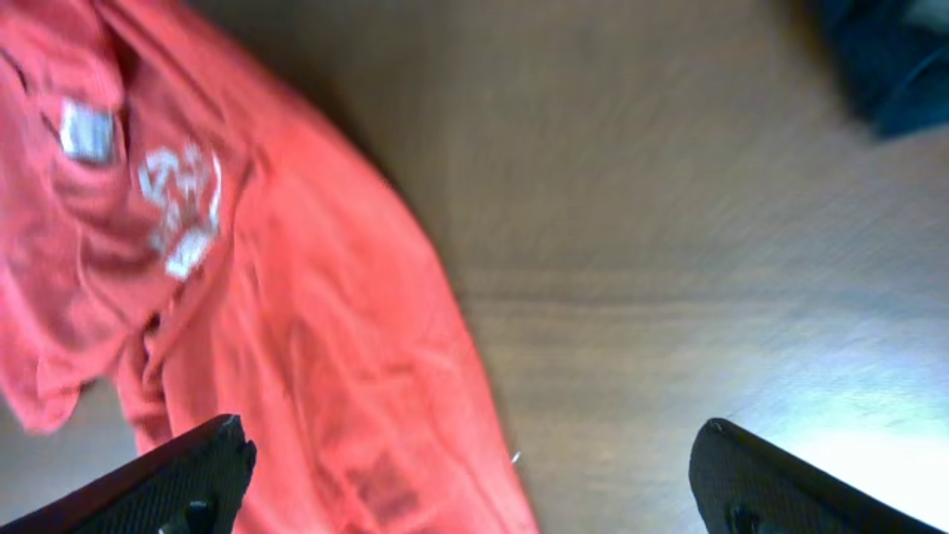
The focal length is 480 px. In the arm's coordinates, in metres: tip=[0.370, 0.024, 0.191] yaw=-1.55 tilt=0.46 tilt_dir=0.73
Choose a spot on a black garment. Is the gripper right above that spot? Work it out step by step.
Black garment: pixel (887, 34)
Going straight down, the gripper lands at: (575, 298)
Error right in the picture ≈ 0.126 m
Error up in the picture ≈ 0.121 m
Picture right, in the arm's axes = (cos(yaw), sin(yaw)) = (cos(-1.55), sin(-1.55)) = (0.021, -1.000)
Picture up, in the arm's axes = (-sin(yaw), cos(yaw)) = (1.000, 0.021)
Move = error right × picture right + error up × picture up = 0.126 × (0.021, -1.000) + 0.121 × (1.000, 0.021) = (0.124, -0.123) m
Goal = tip + move = (0.370, 0.024) + (0.124, -0.123) = (0.494, -0.099) m
Length of the move = √(0.124² + (-0.123)²) = 0.175 m
Lined up (within 0.02 m)? 0.175 ≥ 0.02, so no
